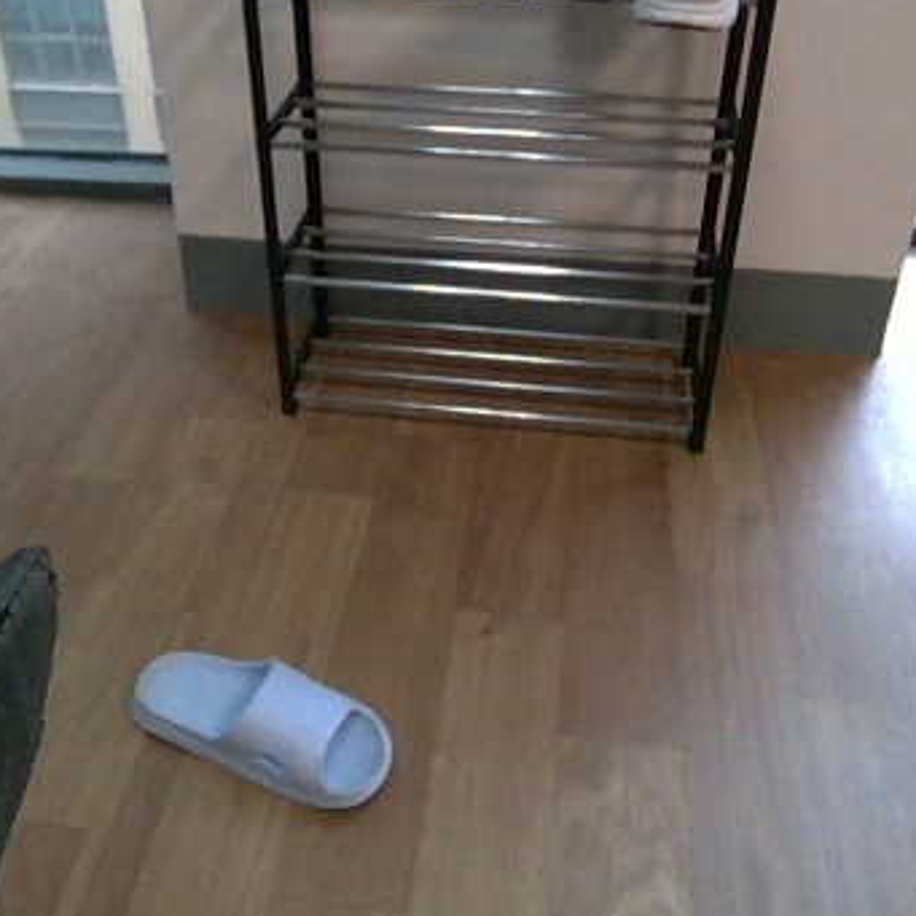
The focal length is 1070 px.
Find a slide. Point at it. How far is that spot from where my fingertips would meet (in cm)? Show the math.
Where the fingertips would meet: pixel (498, 586), depth ≈ 10.0 cm
Slide: pixel (267, 726), depth ≈ 77.4 cm
Forward = object depth - fingertip depth = 77.4 - 10.0 = 67.4 cm
Right of the fingertips ≈ -11.5 cm
Down from the fingertips ≈ 25.3 cm
Distance = √(forward² + right² + down²) = √(67.4² + (-11.5)² + 25.3²) = 72.9 cm
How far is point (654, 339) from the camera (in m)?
1.314
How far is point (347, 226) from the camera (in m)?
1.295
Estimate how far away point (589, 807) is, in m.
0.772
